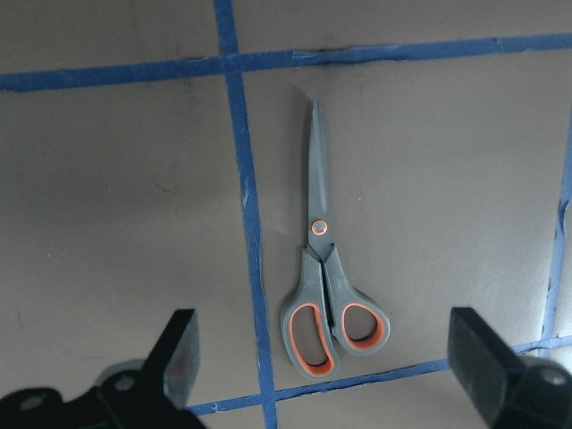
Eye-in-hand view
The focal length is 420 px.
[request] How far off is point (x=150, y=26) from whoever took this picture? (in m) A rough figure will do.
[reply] 0.23 meters, roughly.
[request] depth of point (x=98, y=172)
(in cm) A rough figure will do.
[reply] About 25 centimeters from the camera.
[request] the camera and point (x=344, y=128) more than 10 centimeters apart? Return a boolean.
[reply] true
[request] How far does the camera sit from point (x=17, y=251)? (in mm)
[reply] About 254 millimeters.
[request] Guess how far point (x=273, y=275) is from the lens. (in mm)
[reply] It's roughly 286 millimeters from the lens.
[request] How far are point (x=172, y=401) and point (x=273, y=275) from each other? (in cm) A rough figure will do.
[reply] That's roughly 18 centimeters.
